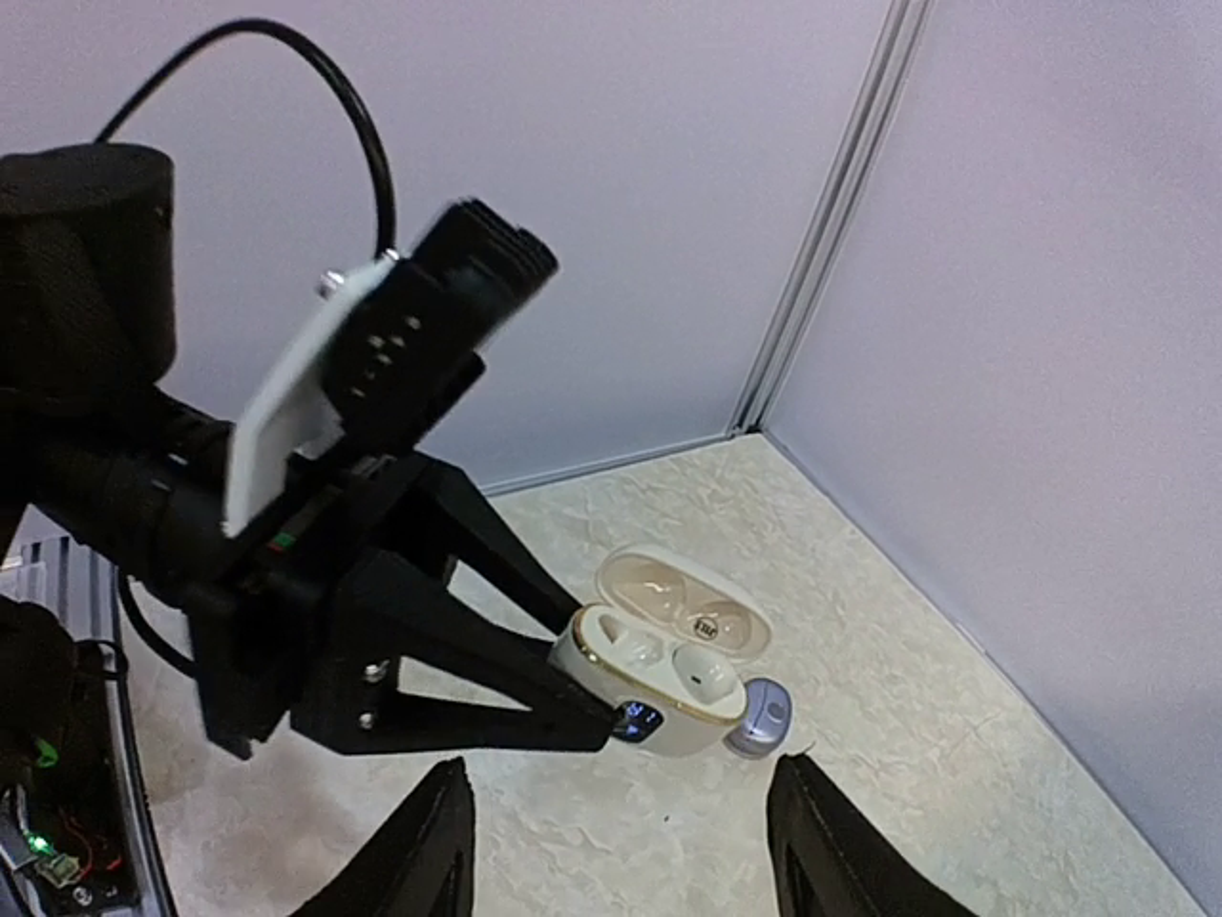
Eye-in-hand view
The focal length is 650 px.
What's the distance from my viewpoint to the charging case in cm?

15.4

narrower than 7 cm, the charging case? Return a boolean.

true

